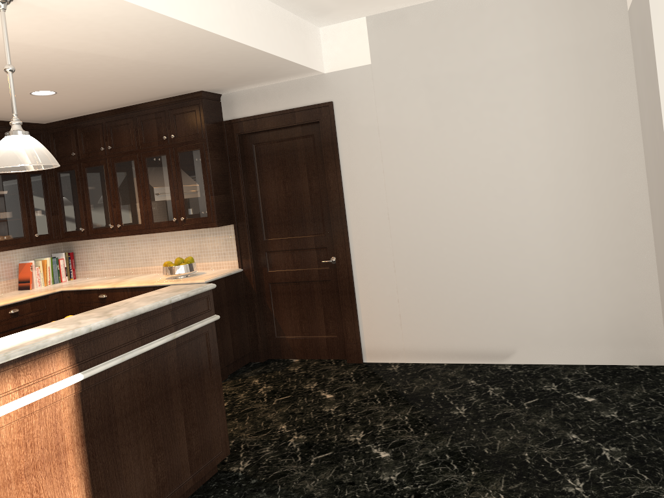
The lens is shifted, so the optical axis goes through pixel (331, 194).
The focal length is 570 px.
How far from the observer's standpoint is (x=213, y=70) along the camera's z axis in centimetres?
447

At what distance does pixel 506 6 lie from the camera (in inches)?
176

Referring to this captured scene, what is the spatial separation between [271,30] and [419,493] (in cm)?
315

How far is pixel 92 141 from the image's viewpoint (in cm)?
577

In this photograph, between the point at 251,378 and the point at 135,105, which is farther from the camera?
the point at 135,105

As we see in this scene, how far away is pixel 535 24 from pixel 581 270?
6.25ft

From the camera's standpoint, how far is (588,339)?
4.36 meters

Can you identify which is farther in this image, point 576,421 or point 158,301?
point 576,421

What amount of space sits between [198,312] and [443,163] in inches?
95.7

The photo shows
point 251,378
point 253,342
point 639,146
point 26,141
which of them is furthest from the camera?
point 253,342

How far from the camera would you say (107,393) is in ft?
8.39

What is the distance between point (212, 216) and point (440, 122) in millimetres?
2214

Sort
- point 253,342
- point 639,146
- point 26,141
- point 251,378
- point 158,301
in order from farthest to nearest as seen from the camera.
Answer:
1. point 253,342
2. point 251,378
3. point 639,146
4. point 158,301
5. point 26,141

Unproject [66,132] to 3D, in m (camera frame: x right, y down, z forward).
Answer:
(-2.73, -0.64, 5.89)

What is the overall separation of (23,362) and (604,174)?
390cm

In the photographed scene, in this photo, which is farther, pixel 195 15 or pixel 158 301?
pixel 195 15

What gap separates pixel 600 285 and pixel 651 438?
137 cm

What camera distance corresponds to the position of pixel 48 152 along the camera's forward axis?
2588 mm

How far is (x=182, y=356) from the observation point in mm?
3050

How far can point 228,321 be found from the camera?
523 centimetres

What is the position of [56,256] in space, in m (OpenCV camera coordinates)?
(-3.00, 0.67, 6.22)

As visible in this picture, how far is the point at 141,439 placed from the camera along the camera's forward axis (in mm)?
2712

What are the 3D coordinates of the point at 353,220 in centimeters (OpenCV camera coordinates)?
(19, 23, 505)
